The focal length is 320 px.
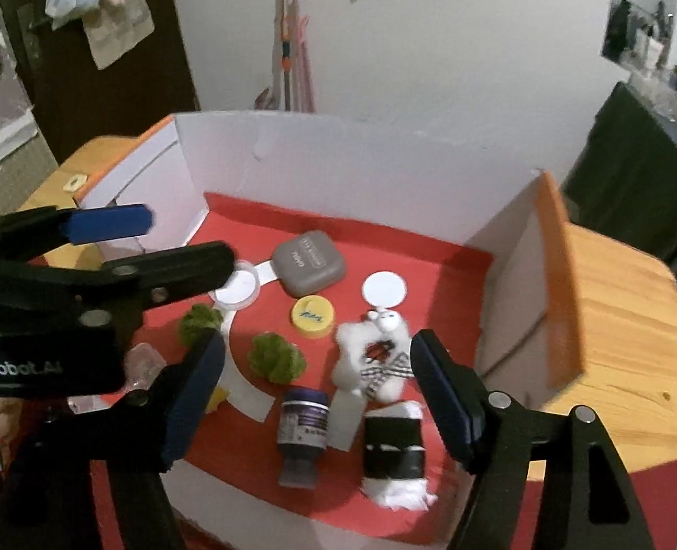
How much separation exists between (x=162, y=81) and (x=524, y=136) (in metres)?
1.487

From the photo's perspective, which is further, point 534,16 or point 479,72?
point 479,72

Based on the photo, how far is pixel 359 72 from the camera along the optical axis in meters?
1.062

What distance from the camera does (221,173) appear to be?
0.928 ft

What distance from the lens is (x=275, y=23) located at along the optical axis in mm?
975

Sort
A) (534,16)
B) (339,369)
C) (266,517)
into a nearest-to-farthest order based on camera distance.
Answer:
1. (266,517)
2. (339,369)
3. (534,16)

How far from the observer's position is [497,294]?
0.233 metres

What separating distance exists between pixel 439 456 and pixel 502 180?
0.191m

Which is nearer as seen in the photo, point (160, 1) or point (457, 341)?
point (457, 341)

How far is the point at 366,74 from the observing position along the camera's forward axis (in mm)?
1057

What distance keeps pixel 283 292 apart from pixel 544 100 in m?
1.172

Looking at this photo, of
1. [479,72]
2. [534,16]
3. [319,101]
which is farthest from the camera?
[319,101]

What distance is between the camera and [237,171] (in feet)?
0.908

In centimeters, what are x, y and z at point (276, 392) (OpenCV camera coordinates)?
(-4.0, 7.9, 20.2)

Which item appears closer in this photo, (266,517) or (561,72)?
(266,517)

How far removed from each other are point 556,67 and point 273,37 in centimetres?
110.0

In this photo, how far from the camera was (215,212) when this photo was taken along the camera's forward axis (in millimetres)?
312

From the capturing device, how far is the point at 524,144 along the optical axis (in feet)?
3.341

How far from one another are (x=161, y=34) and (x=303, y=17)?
59.6cm

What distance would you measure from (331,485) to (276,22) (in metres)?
1.398

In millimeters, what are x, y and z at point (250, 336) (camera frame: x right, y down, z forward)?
(-64, 46, 228)

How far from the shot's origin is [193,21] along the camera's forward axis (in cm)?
103.1

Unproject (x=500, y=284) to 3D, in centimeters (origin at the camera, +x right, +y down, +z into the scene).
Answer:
(12.9, 0.9, 23.5)
